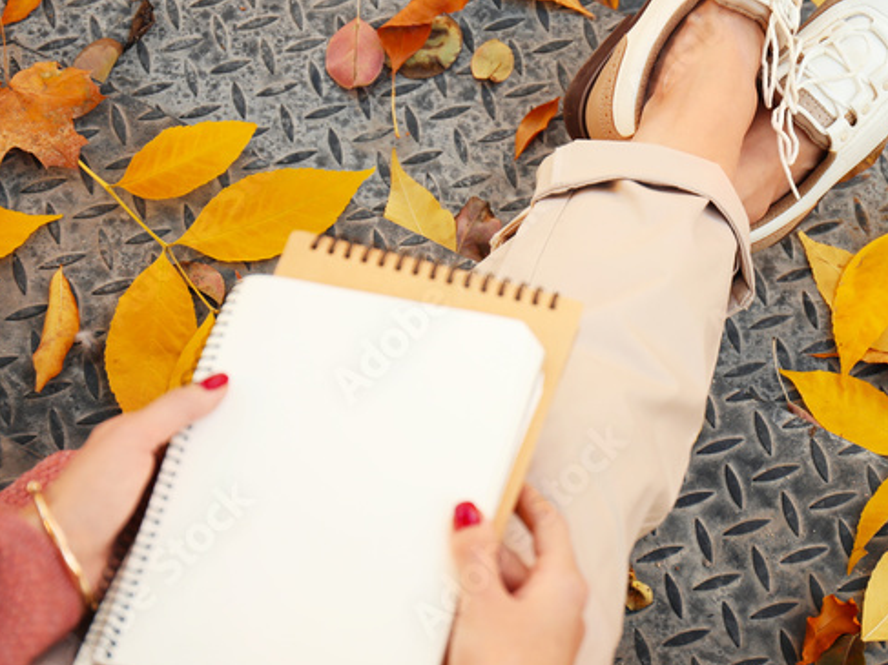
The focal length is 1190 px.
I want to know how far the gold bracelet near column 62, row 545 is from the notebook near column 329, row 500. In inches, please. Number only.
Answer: 3.8
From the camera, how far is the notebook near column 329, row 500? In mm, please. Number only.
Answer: 470
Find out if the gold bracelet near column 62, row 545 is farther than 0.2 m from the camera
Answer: Yes.
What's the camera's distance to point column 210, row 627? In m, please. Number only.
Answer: 0.455
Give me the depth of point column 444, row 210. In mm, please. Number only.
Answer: 695
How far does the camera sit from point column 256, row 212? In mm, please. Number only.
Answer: 670
